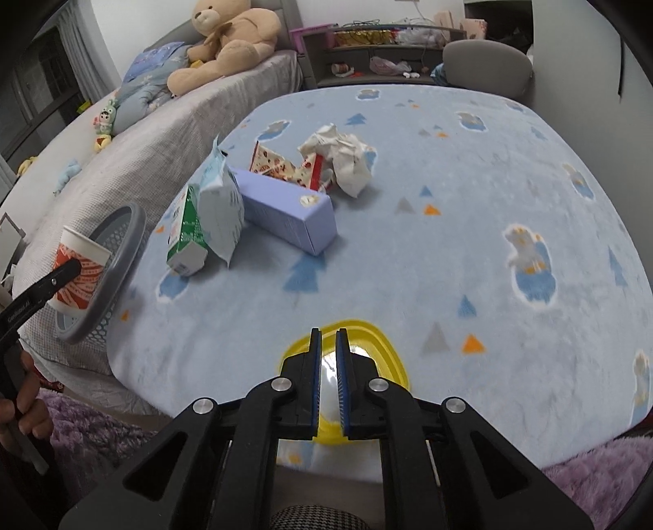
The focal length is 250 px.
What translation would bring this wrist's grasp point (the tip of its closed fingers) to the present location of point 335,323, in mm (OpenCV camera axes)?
(4, -2, 37)

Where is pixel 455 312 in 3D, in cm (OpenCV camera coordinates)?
(9.2, 2.9, 16.2)

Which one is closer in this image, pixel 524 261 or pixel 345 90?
pixel 524 261

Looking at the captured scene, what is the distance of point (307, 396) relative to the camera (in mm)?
74

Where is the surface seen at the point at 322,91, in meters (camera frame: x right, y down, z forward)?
(-0.013, -0.441, 0.494)

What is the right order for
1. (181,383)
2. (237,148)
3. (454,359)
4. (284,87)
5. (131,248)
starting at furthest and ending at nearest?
(284,87) → (237,148) → (131,248) → (181,383) → (454,359)

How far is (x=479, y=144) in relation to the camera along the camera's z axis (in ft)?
0.900

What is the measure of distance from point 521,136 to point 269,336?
475 millimetres

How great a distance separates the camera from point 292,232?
0.205 meters

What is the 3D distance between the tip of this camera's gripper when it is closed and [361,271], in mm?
82

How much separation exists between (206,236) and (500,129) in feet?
1.522

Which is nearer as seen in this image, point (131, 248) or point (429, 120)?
point (131, 248)

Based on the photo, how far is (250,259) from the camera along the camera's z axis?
0.746 ft

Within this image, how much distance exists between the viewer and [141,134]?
1.745 ft

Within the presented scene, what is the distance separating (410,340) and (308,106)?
49.2 centimetres

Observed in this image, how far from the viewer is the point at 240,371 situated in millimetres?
168

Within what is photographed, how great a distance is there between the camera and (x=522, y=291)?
0.156 meters

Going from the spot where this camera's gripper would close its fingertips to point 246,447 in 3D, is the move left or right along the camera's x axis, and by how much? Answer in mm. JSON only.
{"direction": "left", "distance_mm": 21}

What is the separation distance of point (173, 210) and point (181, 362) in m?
0.241

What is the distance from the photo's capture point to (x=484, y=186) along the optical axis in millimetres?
227

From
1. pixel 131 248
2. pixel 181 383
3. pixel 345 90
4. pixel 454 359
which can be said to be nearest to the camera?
pixel 454 359

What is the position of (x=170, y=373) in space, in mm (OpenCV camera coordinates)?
(-137, 88, 175)

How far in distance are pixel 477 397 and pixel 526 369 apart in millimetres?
45

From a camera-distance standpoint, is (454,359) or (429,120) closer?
(454,359)

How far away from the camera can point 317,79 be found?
103.6 cm

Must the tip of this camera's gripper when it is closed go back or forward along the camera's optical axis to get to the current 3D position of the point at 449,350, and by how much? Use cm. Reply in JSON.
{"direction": "forward", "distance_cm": 2.0}

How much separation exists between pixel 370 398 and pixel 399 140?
0.330m
